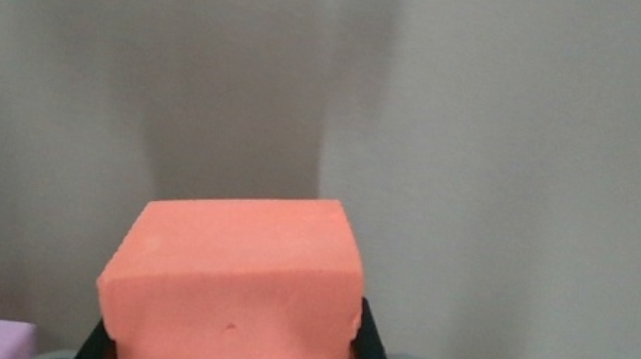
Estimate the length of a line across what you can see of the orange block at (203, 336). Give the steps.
Real size ≈ 5.6 cm
Edges: (112, 336), (353, 336)
Size in the image = 353 − 112 = 241 px
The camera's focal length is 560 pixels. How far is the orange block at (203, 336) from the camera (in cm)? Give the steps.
Depth = focal length × real size ÷ size in the image = 560 × 5.6 ÷ 241 = 13.0 cm
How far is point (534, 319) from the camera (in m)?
0.244
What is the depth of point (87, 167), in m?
0.230
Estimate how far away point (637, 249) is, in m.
0.237
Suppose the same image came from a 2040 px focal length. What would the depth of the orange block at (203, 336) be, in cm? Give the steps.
Depth = focal length × real size ÷ size in the image = 2040 × 5.6 ÷ 241 = 47.4 cm
